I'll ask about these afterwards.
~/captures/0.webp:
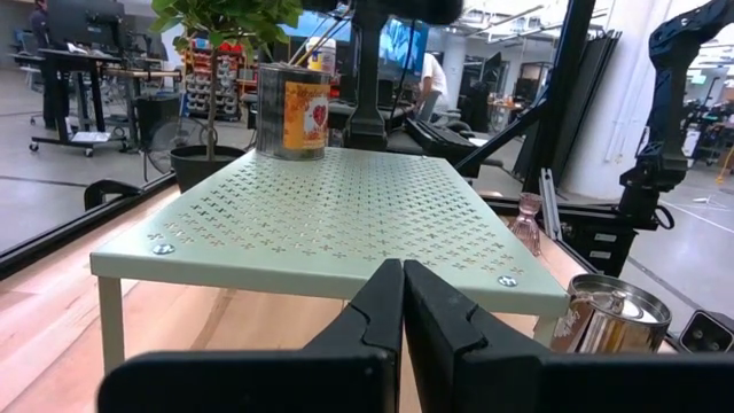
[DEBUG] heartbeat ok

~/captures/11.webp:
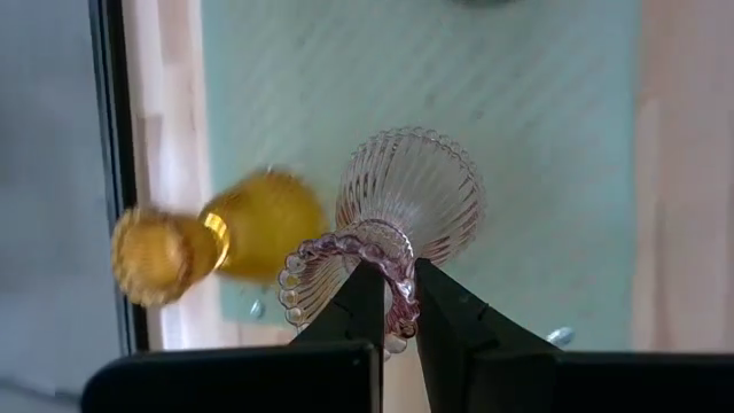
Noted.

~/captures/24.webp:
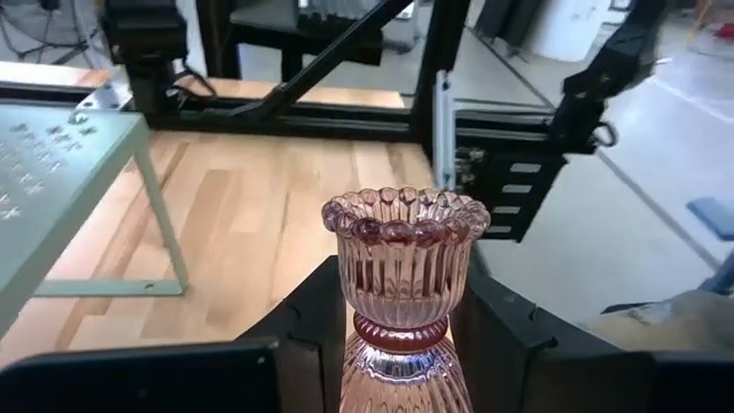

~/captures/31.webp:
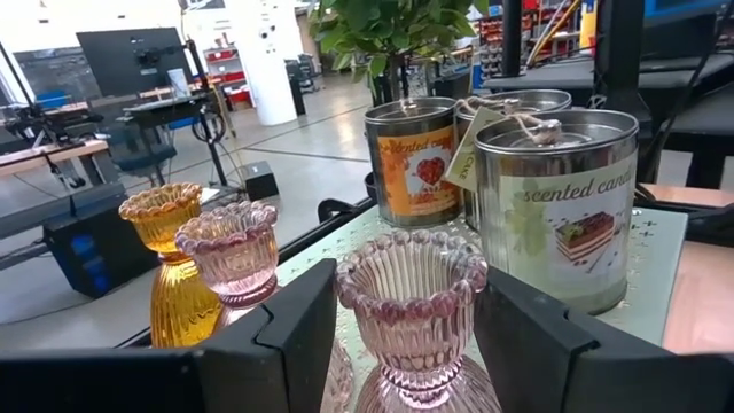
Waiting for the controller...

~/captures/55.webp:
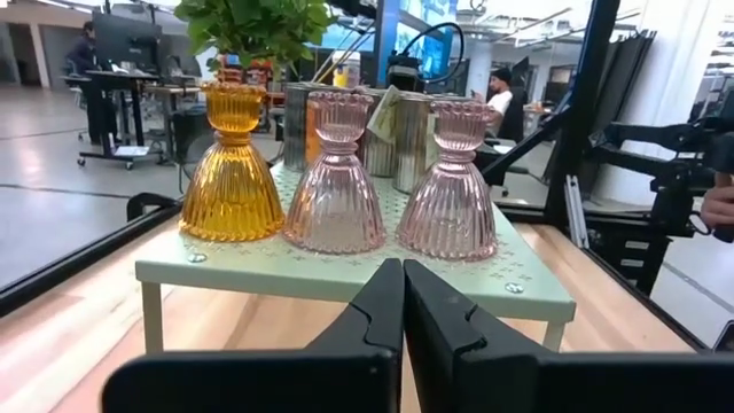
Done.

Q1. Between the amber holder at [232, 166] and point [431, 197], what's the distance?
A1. About 0.4 feet.

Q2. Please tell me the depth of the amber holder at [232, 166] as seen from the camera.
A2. About 0.8 feet.

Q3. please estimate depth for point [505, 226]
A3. About 1.0 feet.

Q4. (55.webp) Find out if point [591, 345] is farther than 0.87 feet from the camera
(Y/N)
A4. Y.

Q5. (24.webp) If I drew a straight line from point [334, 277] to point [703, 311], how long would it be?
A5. About 2.4 feet.

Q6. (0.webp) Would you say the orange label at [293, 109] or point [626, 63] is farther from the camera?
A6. Point [626, 63].

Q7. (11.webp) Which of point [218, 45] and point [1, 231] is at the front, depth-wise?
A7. Point [218, 45].

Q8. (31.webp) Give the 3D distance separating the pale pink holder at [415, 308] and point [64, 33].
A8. About 15.4 feet.

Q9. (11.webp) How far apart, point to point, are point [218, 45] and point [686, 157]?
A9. About 1.5 feet.

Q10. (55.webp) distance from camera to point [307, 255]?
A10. About 0.8 feet.

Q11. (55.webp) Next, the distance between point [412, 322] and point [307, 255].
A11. About 0.5 feet.

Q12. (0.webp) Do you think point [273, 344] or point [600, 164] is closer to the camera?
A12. Point [273, 344].

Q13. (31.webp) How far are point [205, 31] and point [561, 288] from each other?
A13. About 17.0 feet.

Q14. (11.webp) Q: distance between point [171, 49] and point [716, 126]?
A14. About 1.9 feet.

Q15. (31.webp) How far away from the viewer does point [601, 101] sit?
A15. About 1.6 feet.

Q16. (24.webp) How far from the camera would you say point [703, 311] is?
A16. About 1.9 feet.

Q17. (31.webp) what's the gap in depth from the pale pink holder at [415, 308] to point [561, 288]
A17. About 0.4 feet.

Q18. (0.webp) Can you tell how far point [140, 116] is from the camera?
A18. About 11.0 feet.

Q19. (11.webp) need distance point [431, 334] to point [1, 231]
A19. About 2.5 feet.

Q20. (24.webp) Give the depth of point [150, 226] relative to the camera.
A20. About 1.3 feet.

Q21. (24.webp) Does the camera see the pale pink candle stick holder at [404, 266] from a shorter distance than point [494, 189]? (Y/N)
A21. Y.

